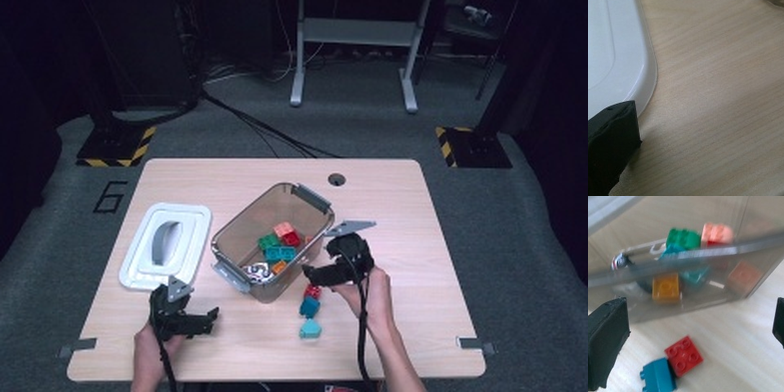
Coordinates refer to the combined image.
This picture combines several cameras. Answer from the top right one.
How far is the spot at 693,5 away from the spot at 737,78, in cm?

Just about 6 centimetres.

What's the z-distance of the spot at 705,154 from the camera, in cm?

The camera is 9 centimetres from the spot at 705,154.

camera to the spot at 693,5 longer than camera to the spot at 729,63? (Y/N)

Y.

